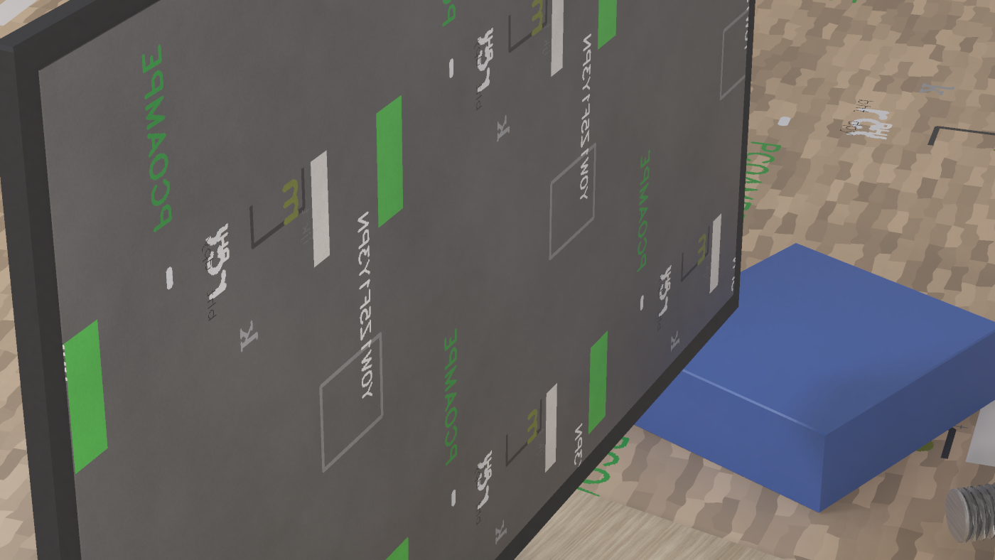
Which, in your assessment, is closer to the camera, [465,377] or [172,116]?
[172,116]

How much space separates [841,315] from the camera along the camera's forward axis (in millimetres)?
1272

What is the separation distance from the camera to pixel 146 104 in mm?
674

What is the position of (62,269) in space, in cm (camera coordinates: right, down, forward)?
(-11.4, -0.3, 65.4)

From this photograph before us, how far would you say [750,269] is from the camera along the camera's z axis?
1316 mm

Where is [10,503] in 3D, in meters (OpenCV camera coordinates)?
(-0.232, 0.107, 1.195)

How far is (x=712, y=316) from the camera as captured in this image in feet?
3.740

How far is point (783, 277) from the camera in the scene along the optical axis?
4.292 feet

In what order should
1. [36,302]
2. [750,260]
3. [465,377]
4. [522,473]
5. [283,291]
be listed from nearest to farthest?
[36,302]
[283,291]
[465,377]
[522,473]
[750,260]

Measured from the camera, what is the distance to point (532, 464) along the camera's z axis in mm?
981

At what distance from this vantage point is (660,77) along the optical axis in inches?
39.99

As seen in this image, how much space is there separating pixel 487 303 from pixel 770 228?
576 millimetres

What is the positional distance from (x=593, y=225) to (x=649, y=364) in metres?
0.112

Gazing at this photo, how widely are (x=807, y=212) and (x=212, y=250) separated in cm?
80.2

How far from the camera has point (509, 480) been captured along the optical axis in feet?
3.158

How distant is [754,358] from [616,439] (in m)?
0.188

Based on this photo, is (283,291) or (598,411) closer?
(283,291)

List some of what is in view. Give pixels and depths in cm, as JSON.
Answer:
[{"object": "box", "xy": [826, 378], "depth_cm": 121.5}]
